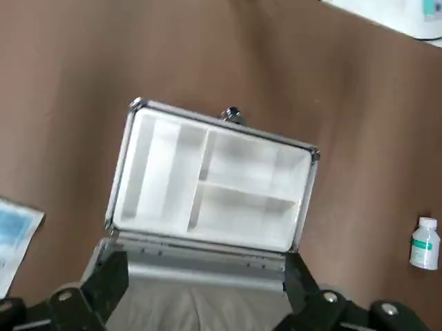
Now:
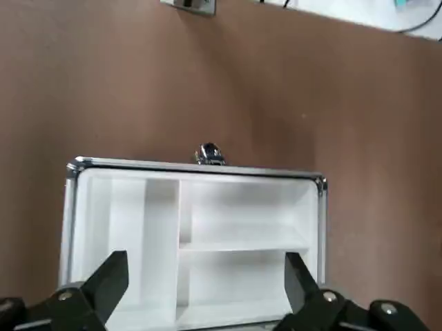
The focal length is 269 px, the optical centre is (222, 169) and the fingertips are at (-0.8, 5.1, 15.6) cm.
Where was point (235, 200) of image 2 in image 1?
[245, 153]
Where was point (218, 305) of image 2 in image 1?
[219, 230]
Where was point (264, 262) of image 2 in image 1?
[259, 207]
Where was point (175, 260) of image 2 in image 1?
[194, 188]
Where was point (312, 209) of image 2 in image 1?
[304, 174]
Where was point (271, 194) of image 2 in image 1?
[274, 155]
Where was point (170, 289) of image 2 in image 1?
[187, 208]
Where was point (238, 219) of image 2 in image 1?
[245, 169]
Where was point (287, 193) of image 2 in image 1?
[287, 157]
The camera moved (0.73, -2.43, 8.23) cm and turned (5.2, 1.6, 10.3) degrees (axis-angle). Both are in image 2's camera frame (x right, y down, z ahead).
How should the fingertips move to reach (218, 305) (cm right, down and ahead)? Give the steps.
Match in image 1: (219, 230)
Lens distortion: small
Corrected for the turn = (219, 230) rotated by (-5.2, -1.6, -10.3) degrees = (225, 256)
Disparity in y = 256 − 305 = -49 px
Pixels from centre = 256 − 169 = 87 px
Depth = (focal length × move down − pixels from centre × move ahead) ÷ disparity = (269 × (-2.43) − 87 × 8.23) ÷ (-49) = (-653.67 − 716.01) ÷ (-49) = -1369.68 ÷ (-49) = 28.0 cm
Right of the camera ≈ -0.4 cm
Down from the camera ≈ 14.4 cm
From the fingertips = (right, down, depth) − fingertips = (-0.4, 14.4, 28.0) − (-0.8, 5.1, 15.6) = (0.4, 9.3, 12.4) cm
Between the fingers? no
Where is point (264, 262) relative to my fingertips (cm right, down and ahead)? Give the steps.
Match in image 1: (259, 207)
Lens distortion: small
Corrected for the turn = (259, 207) rotated by (-5.2, -1.6, -10.3) degrees = (260, 225)
Disparity in y = 225 − 262 = -37 px
Pixels from centre = 225 − 169 = 56 px
Depth = (focal length × move down − pixels from centre × move ahead) ÷ disparity = (269 × (-2.43) − 56 × 8.23) ÷ (-37) = (-653.67 − 460.88) ÷ (-37) = -1114.55 ÷ (-37) = 30.1 cm
Right of the camera = (x − centre x) × depth ÷ focal length = (264 − 222) × 30.1 ÷ 269 = 4.7 cm
Down from the camera = (y − centre y) × depth ÷ focal length = (262 − 169) × 30.1 ÷ 269 = 10.4 cm
From the fingertips = (right, down, depth) − fingertips = (4.7, 10.4, 30.1) − (-0.8, 5.1, 15.6) = (5.5, 5.3, 14.5) cm
Between the fingers? no
